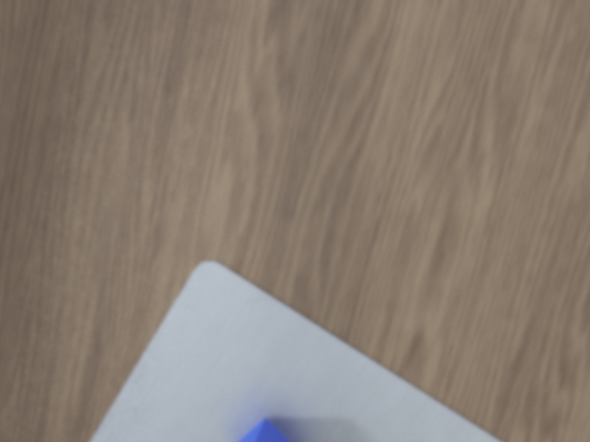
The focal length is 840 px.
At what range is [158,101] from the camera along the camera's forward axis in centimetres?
45.5

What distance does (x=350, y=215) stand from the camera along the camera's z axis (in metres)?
0.452

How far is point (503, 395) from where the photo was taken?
461 millimetres

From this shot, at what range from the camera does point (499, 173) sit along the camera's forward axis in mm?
435

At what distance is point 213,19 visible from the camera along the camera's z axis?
0.440m
